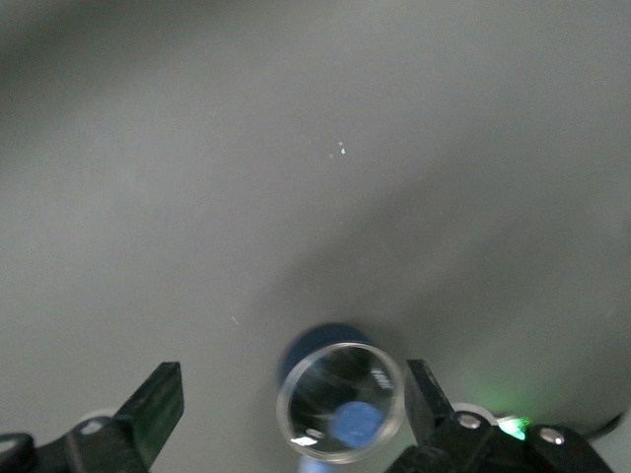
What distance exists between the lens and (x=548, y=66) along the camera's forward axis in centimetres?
60.0

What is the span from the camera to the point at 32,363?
0.49 m

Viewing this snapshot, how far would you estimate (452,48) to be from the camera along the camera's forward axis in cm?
56.0

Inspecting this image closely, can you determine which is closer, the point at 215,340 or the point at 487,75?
the point at 215,340

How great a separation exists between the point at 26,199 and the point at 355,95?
0.45 metres

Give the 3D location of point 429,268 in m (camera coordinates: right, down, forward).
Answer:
(0.175, 0.044, 0.605)

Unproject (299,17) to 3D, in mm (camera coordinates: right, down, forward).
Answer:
(-26, -297, 504)

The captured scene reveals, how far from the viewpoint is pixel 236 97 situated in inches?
19.74

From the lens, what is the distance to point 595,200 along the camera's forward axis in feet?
2.16

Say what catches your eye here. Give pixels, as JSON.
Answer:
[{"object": "glass lid", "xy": [340, 414]}]

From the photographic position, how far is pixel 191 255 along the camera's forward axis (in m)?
0.52

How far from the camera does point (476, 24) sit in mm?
563

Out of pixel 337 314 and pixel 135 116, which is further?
pixel 337 314

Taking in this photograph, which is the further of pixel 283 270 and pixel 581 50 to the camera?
pixel 581 50

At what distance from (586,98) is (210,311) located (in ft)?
2.26

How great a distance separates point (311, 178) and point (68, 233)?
32.2 centimetres

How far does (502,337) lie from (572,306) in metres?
0.15

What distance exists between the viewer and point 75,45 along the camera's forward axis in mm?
452
